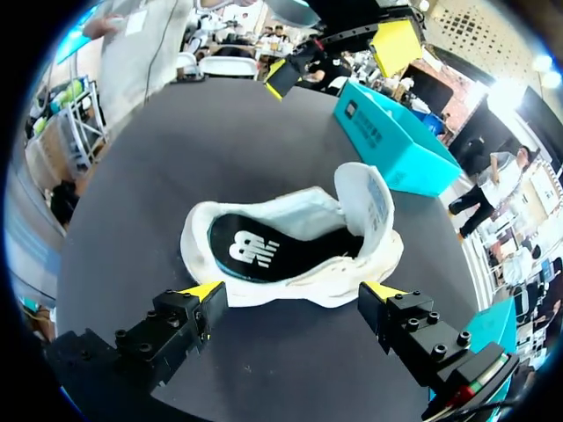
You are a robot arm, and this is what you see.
Out of point x=178, y=218 and point x=229, y=217, closest to the camera is point x=229, y=217.
Looking at point x=316, y=152 and point x=228, y=251, what sits nearer the lens is point x=228, y=251.
Relative to the camera, point x=411, y=77 sits at a depth of 3497 millimeters.
Point x=296, y=225 appears at a camera distance of 198 millimeters.
The direct distance between point x=158, y=93 and point x=411, y=77 works out to 6240 millimeters.
The camera sees point x=158, y=93 at a depth of 414 millimeters.
Measured point to point, point x=228, y=251 and point x=316, y=152 are 326 millimeters apart.
distance from point x=178, y=218 to point x=296, y=225 is roughly 170 millimeters
